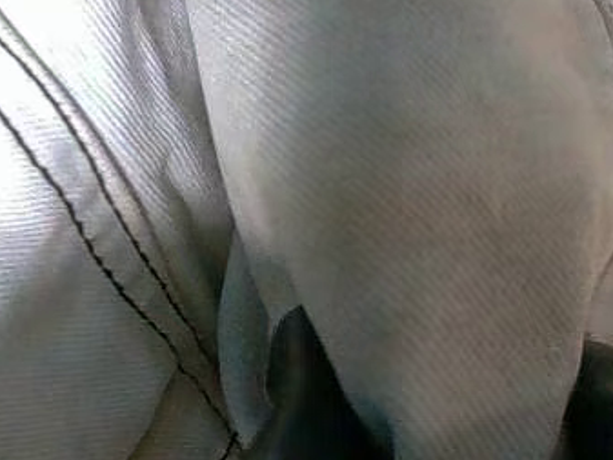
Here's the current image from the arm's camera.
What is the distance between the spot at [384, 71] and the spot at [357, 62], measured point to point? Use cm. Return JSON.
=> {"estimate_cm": 0.3}
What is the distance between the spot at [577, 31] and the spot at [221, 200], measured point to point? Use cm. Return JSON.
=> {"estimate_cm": 5.9}
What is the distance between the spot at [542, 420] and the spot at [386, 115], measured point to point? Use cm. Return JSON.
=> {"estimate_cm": 3.3}
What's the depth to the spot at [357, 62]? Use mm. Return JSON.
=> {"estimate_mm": 77}
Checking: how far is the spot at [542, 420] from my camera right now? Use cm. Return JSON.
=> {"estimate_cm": 6.4}
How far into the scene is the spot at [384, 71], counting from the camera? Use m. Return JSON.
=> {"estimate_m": 0.076}
